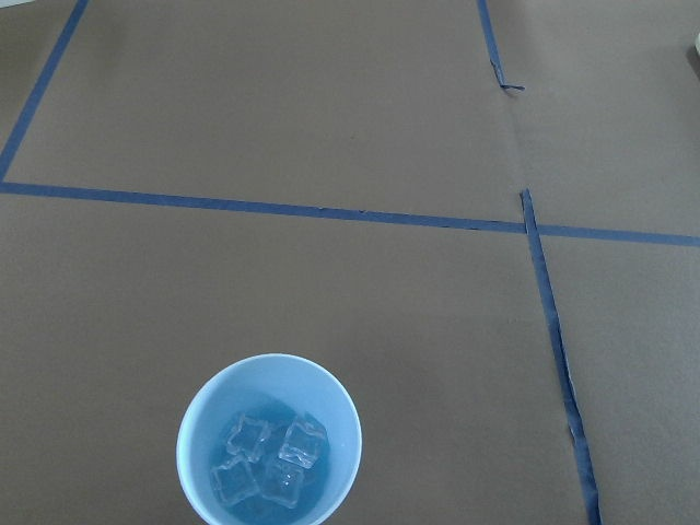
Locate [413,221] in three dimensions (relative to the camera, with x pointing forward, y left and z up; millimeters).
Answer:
(390, -49, 34)

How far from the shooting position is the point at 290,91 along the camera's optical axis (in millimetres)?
449

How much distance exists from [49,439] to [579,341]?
33.6 cm

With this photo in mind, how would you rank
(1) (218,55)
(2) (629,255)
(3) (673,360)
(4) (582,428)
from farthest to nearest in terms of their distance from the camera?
1. (1) (218,55)
2. (2) (629,255)
3. (3) (673,360)
4. (4) (582,428)

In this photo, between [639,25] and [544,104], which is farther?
[639,25]

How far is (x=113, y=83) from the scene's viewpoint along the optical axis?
16.89 inches

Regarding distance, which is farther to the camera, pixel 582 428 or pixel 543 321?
pixel 543 321

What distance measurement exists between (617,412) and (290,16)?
450mm

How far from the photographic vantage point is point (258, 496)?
25.4cm

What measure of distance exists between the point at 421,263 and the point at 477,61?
251 millimetres

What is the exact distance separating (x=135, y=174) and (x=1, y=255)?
4.09 inches

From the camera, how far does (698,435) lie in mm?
326

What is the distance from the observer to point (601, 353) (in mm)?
349

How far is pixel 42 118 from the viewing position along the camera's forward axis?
15.74 inches

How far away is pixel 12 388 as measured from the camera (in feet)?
0.961

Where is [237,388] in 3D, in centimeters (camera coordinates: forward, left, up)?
(24.5, 5.4, -6.0)

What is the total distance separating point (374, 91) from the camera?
463 mm

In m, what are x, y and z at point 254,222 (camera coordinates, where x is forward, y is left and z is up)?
(0.373, 0.071, 0.031)

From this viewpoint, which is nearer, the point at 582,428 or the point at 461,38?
the point at 582,428

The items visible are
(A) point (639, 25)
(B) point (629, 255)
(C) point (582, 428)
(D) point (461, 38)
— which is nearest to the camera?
(C) point (582, 428)

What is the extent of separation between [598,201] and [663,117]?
0.150 meters

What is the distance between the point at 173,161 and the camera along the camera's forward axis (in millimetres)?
393

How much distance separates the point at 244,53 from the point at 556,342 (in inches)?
14.38
